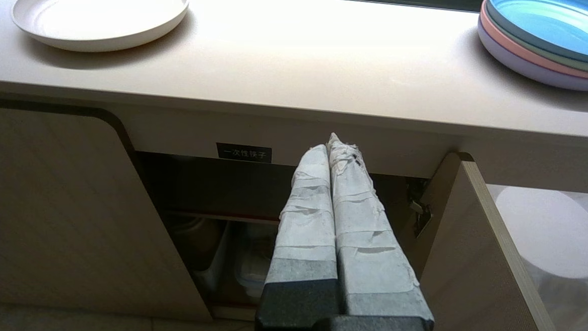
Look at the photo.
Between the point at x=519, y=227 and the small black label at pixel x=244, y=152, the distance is 29 inches.
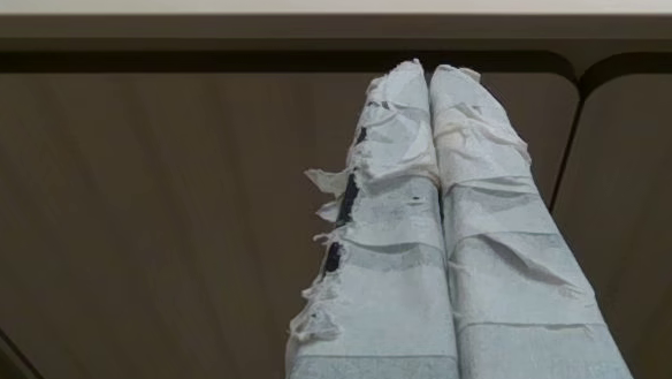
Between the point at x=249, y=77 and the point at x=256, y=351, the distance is 12 inches.
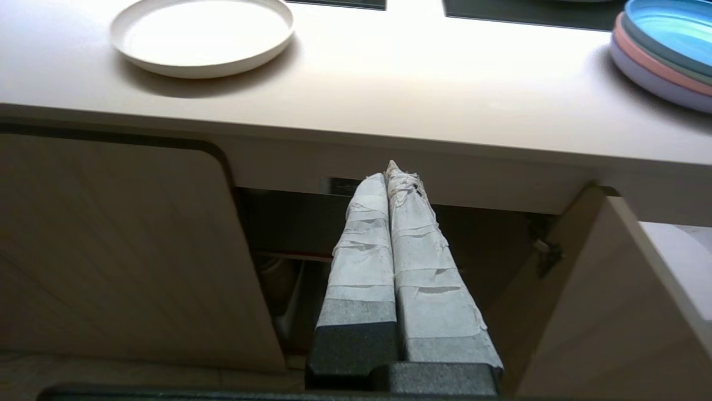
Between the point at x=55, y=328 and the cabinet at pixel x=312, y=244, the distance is 24 inches.
